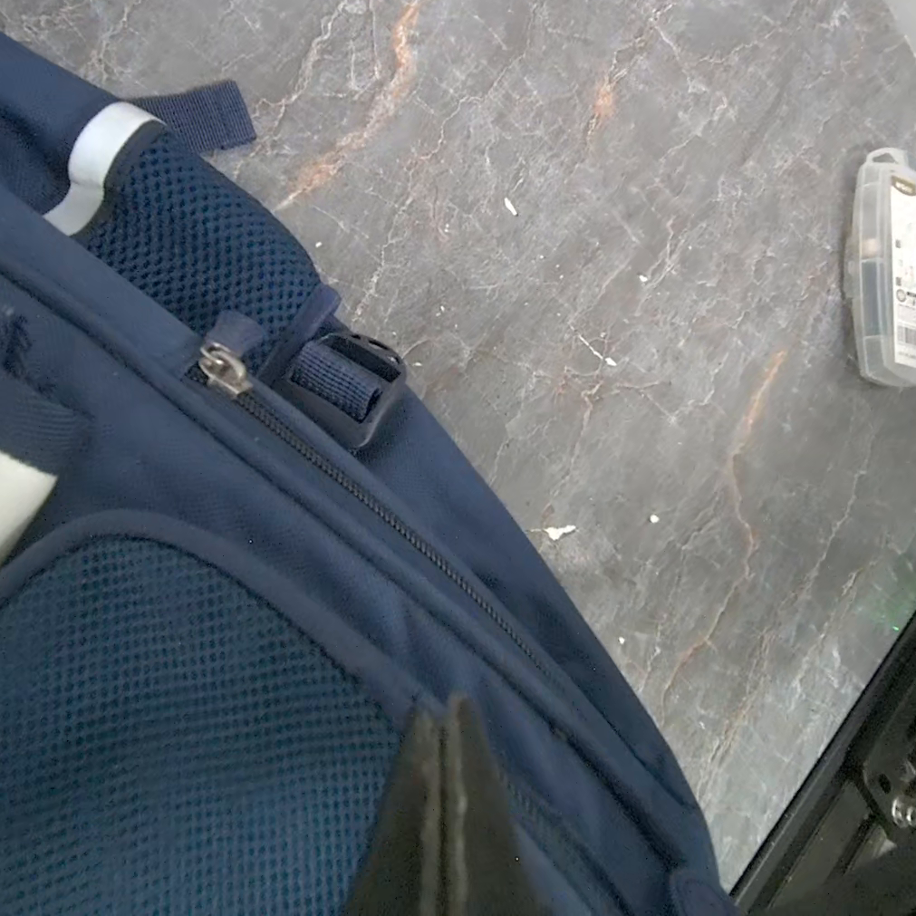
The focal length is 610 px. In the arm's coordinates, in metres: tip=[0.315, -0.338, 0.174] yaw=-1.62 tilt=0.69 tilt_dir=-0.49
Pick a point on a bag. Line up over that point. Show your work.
Bag: pixel (53, 559)
Going straight down, the gripper lands at: (299, 576)
Gap right in the image ≈ -0.065 m
Gap up in the image ≈ 0.021 m
Image right, in the arm's axes = (cos(yaw), sin(yaw)) = (cos(-1.62), sin(-1.62)) = (-0.049, -0.999)
Image up, in the arm's axes = (-sin(yaw), cos(yaw)) = (0.999, -0.049)
Move = gap right × image right + gap up × image up = -0.065 × (-0.049, -0.999) + 0.021 × (0.999, -0.049) = (0.024, 0.064) m
Target = tip + move = (0.315, -0.338) + (0.024, 0.064) = (0.339, -0.274) m
Distance to move = √(0.024² + 0.064²) = 0.068 m
Lined up already (within 0.02 m)? 0.068 ≥ 0.02, so no
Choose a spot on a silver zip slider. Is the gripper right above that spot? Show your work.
Silver zip slider: pixel (223, 366)
Going straight down, the gripper lands at: (299, 576)
Gap right in the image ≈ -0.034 m
Gap up in the image ≈ 0.063 m
Image right, in the arm's axes = (cos(yaw), sin(yaw)) = (cos(-1.62), sin(-1.62)) = (-0.049, -0.999)
Image up, in the arm's axes = (-sin(yaw), cos(yaw)) = (0.999, -0.049)
Move = gap right × image right + gap up × image up = -0.034 × (-0.049, -0.999) + 0.063 × (0.999, -0.049) = (0.065, 0.031) m
Target = tip + move = (0.315, -0.338) + (0.065, 0.031) = (0.380, -0.307) m
Distance to move = √(0.065² + 0.031²) = 0.072 m
Lined up (within 0.02 m)? 0.072 ≥ 0.02, so no
